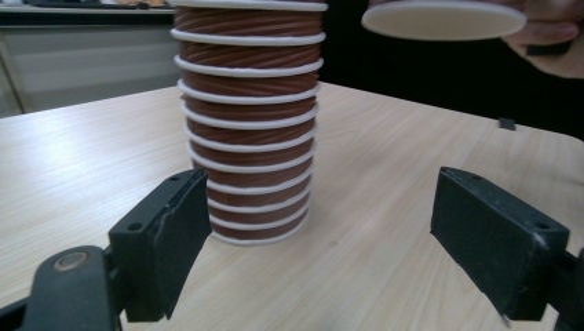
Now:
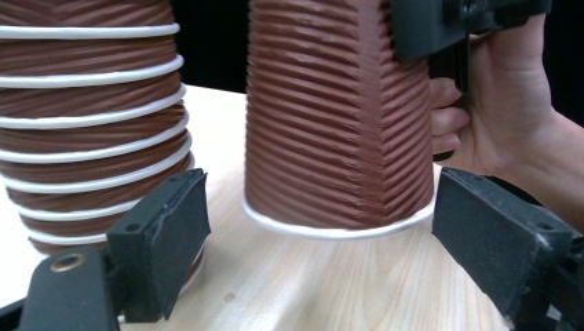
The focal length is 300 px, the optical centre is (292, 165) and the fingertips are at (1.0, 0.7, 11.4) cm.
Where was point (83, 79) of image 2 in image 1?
[267, 40]
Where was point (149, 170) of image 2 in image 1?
[293, 120]
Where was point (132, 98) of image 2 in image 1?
[294, 59]
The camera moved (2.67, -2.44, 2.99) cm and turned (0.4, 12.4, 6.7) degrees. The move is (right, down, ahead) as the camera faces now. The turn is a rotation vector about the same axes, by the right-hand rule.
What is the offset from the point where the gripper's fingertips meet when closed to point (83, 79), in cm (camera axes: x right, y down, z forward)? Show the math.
In image 1: (267, 40)
Lens distortion: small
Without the rotation = (267, 40) rotated by (-0.4, -12.4, -6.7) degrees = (184, 44)
Disparity in x = 184 − 83 = 101 px
Pixels from centre = 184 − 292 = -108 px
Depth = (focal length × move right − pixels from centre × move ahead) ÷ disparity = (300 × 2.67 − (-108) × 2.99) ÷ 101 = (801 − (-322.92)) ÷ 101 = 1123.92 ÷ 101 = 11.1 cm
Right of the camera = (x − centre x) × depth ÷ focal length = (83 − 292) × 11.1 ÷ 300 = -7.7 cm
Down from the camera = (y − centre y) × depth ÷ focal length = (79 − 165) × 11.1 ÷ 300 = -3.2 cm
From the fingertips = (right, down, depth) − fingertips = (-7.7, -3.2, 11.1) − (1.0, 0.7, 11.4) = (-8.7, -3.9, -0.3) cm
Would the fingertips close on that exact spot? no
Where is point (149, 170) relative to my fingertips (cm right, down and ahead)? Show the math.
In image 1: (293, 120)
Lens distortion: small
Without the rotation = (293, 120) rotated by (-0.4, -12.4, -6.7) degrees = (222, 125)
Disparity in x = 222 − 149 = 73 px
Pixels from centre = 222 − 292 = -70 px
Depth = (focal length × move right − pixels from centre × move ahead) ÷ disparity = (300 × 2.67 − (-70) × 2.99) ÷ 73 = (801 − (-209.3)) ÷ 73 = 1010.3 ÷ 73 = 13.8 cm
Right of the camera = (x − centre x) × depth ÷ focal length = (149 − 292) × 13.8 ÷ 300 = -6.6 cm
Down from the camera = (y − centre y) × depth ÷ focal length = (170 − 165) × 13.8 ÷ 300 = 0.2 cm
From the fingertips = (right, down, depth) − fingertips = (-6.6, 0.2, 13.8) − (1.0, 0.7, 11.4) = (-7.6, -0.5, 2.4) cm
Would the fingertips close on that exact spot? no
